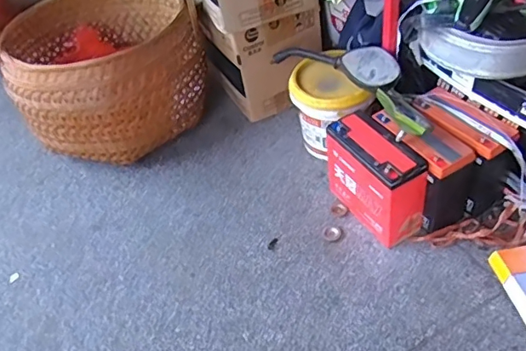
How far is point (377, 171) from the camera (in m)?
0.87
